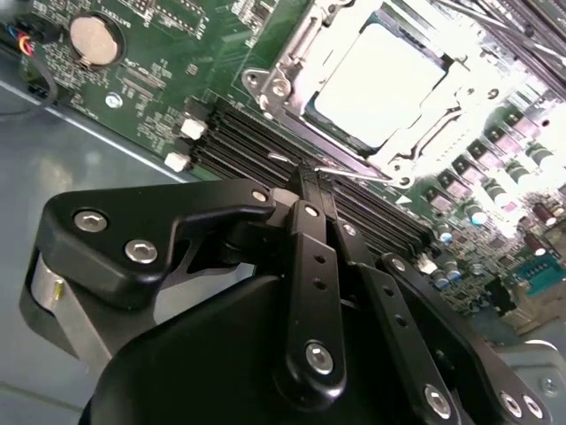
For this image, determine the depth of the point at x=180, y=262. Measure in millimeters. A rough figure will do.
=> The point at x=180, y=262 lies at roughly 94 mm from the camera.
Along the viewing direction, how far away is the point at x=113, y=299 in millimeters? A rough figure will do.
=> The point at x=113, y=299 is at a depth of 69 mm.
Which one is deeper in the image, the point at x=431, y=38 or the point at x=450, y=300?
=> Checking the point at x=450, y=300 against the point at x=431, y=38, the farther from the camera turns out to be the point at x=450, y=300.
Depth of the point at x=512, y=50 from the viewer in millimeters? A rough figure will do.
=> Seen from the camera, the point at x=512, y=50 lies at a depth of 145 mm.
